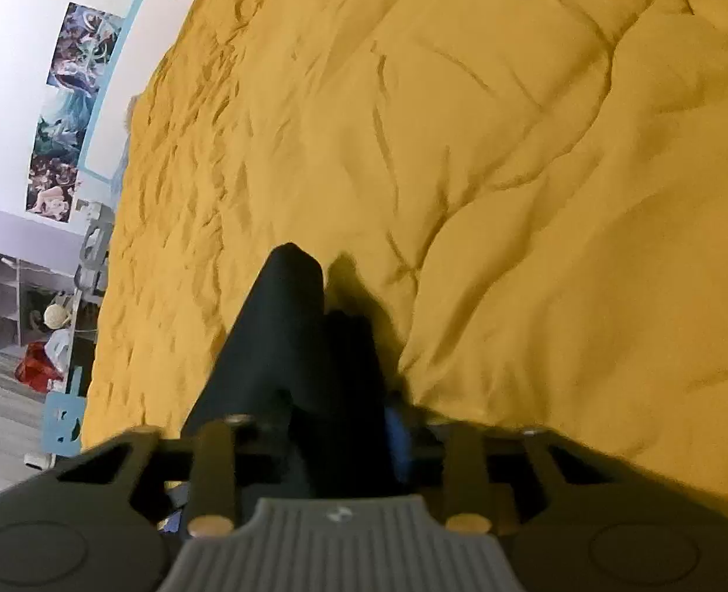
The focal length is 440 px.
* **distance from camera to point x=604, y=47 (centimetres):** 10
* **point x=299, y=23 distance from viewpoint (centimetres):** 42
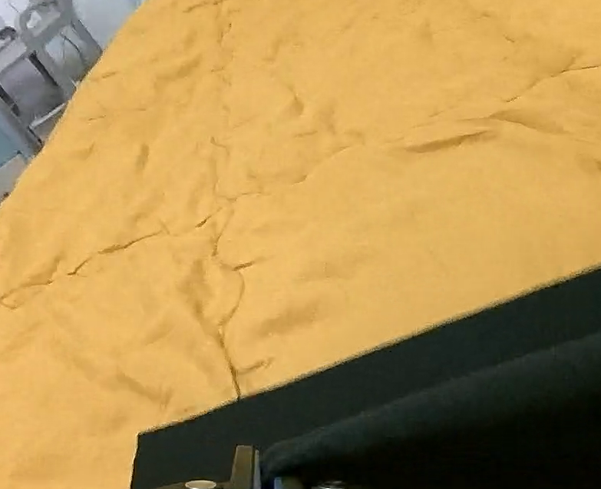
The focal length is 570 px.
* **distance from camera to point x=347, y=284 (centimetres):** 40
* **point x=436, y=235 distance from viewpoint (centimetres):** 39
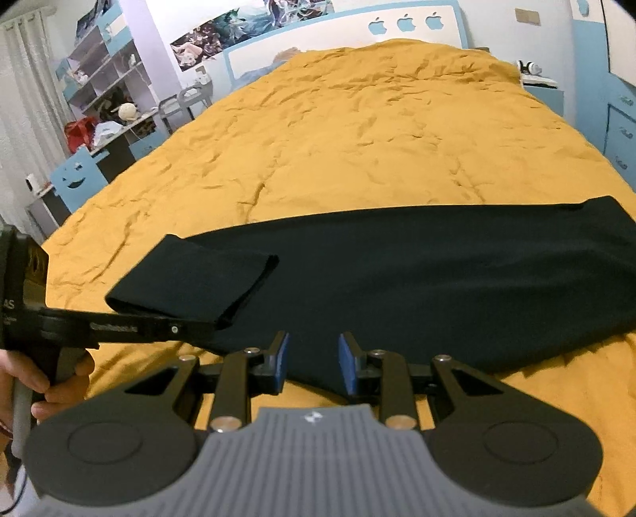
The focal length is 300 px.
* **distance from camera to point x=227, y=42 (centimetres):** 162
* **point x=388, y=215 distance from viewpoint (centimetres):** 34
